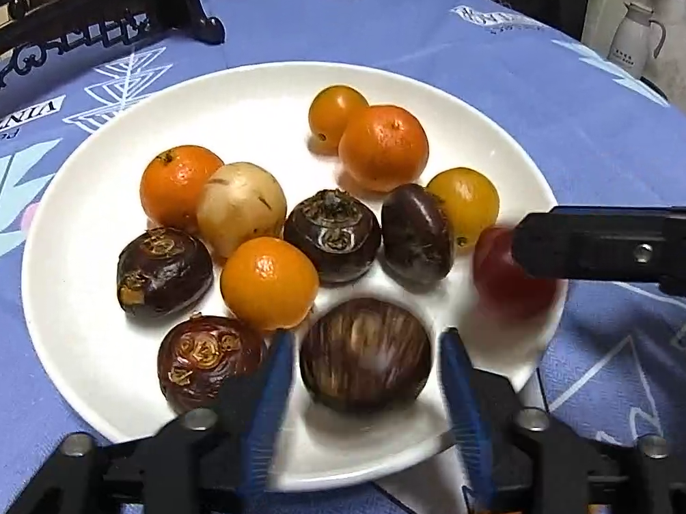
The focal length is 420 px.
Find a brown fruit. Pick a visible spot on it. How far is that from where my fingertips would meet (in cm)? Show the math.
Where the fingertips would meet: pixel (364, 346), depth: about 13.1 cm
Brown fruit: pixel (365, 355), depth: about 10.8 cm
Ahead = object depth - fingertip depth = 10.8 - 13.1 = -2.3 cm
Right of the fingertips: about 0.0 cm
Down from the fingertips: about -0.3 cm
Straight-line distance = sqrt(ahead^2 + right^2 + down^2) = sqrt((-2.3)^2 + 0.0^2 + (-0.3)^2) = 2.3 cm
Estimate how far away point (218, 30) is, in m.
0.388
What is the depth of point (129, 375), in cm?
13.8
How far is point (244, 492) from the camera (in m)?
0.062
